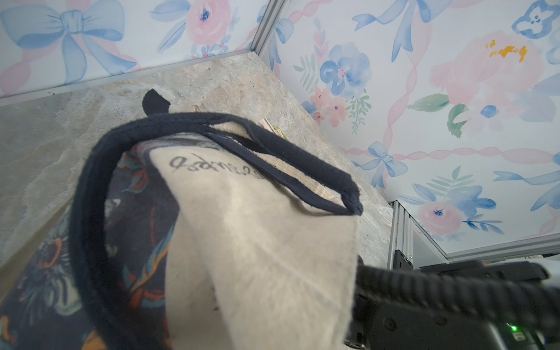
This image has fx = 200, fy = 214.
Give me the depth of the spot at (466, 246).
674 millimetres

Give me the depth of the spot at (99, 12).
288 millimetres

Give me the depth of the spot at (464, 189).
593 millimetres

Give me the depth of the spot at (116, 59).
350 millimetres

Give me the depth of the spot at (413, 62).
508 millimetres

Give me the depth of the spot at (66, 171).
258 millimetres

